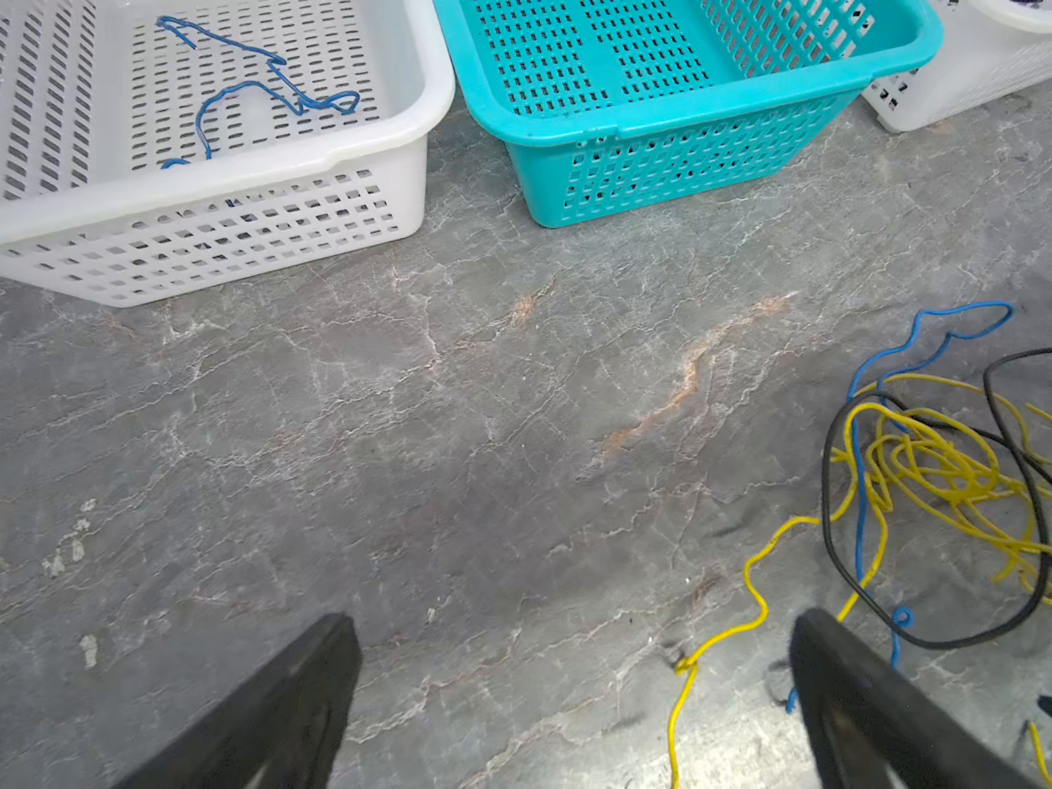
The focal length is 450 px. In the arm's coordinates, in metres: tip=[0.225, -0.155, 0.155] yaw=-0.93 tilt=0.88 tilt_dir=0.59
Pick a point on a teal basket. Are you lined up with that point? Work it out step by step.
Teal basket: at (569, 67)
Where the gripper would land, going straight down: (544, 618)
Gap right in the picture ≈ 0.014 m
Gap up in the picture ≈ 0.380 m
Picture right, in the arm's axes = (cos(yaw), sin(yaw)) = (cos(-0.93), sin(-0.93)) = (0.598, -0.802)
Picture up, in the arm's axes = (-sin(yaw), cos(yaw)) = (0.802, 0.598)
Move = gap right × picture right + gap up × picture up = 0.014 × (0.598, -0.802) + 0.380 × (0.802, 0.598) = (0.313, 0.216) m
Target = tip + move = (0.225, -0.155) + (0.313, 0.216) = (0.538, 0.061) m
Distance to move = √(0.313² + 0.216²) = 0.380 m
Lined up (within 0.02 m)? 0.380 ≥ 0.02, so no
